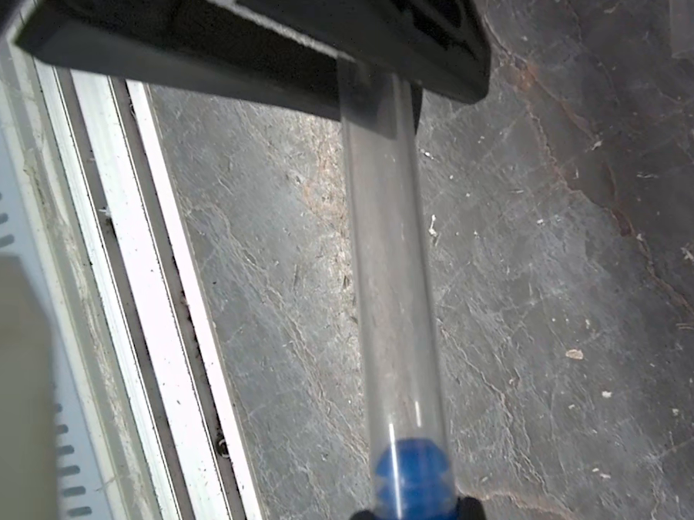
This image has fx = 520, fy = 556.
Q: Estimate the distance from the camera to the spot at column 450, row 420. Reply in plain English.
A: About 8.7 in from the camera.
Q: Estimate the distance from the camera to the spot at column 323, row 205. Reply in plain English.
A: About 9.1 in from the camera.
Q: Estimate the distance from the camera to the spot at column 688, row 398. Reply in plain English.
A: About 7.3 in from the camera.
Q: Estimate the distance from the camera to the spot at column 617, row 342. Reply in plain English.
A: About 7.6 in from the camera.
